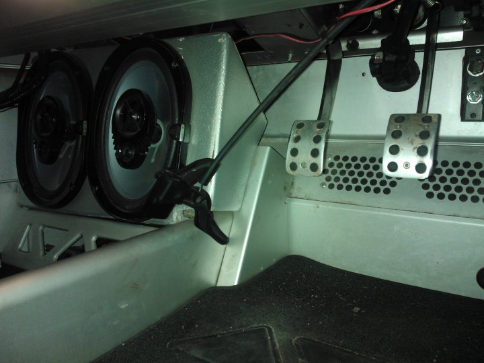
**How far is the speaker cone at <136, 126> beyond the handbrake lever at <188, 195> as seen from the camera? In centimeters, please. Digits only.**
8.0

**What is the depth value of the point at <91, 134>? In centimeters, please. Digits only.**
64.7

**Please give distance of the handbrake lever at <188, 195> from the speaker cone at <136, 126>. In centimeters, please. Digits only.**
13.8

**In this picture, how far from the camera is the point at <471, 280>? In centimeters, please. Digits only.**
58.4

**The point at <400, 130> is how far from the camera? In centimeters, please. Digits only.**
55.2

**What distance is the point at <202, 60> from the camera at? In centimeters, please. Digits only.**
58.3

